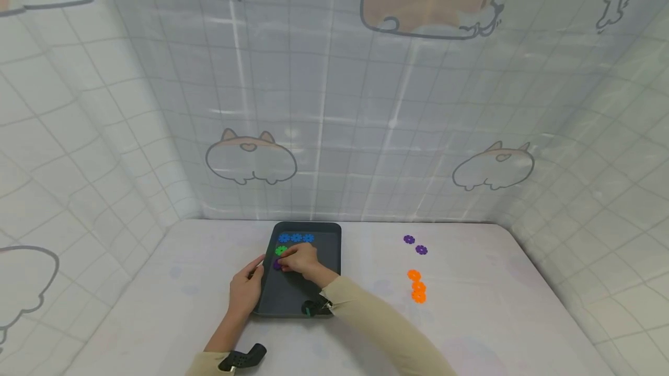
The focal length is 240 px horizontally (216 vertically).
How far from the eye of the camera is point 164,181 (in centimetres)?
61.2

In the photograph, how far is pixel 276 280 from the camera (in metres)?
0.58

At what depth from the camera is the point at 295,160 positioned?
0.58 metres

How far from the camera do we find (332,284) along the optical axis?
1.516 ft

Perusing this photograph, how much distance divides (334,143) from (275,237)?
1.071ft

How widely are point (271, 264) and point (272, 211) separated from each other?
17.1 cm

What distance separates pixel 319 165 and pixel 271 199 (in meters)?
0.18

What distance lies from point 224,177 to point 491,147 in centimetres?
66.2

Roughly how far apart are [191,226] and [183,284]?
0.21 metres

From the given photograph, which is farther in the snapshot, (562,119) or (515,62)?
(562,119)

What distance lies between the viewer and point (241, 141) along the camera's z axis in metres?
0.54

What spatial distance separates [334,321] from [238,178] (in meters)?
0.43

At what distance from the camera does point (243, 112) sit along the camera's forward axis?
49.4 centimetres

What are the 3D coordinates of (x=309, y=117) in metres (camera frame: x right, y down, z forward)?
(-0.072, -0.164, 0.512)

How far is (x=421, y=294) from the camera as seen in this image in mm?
569

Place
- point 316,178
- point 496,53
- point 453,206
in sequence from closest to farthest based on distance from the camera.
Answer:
point 496,53 < point 316,178 < point 453,206

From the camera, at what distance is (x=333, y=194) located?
0.68 m

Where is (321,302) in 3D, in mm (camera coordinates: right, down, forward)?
(-44, 245, 467)

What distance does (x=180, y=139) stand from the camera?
0.55m

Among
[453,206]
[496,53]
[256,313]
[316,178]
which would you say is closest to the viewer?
[496,53]

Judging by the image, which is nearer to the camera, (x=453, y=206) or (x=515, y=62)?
(x=515, y=62)

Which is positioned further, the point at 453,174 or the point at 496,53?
the point at 453,174

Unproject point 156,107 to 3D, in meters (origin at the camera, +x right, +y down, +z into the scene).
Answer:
(-0.383, -0.183, 0.495)
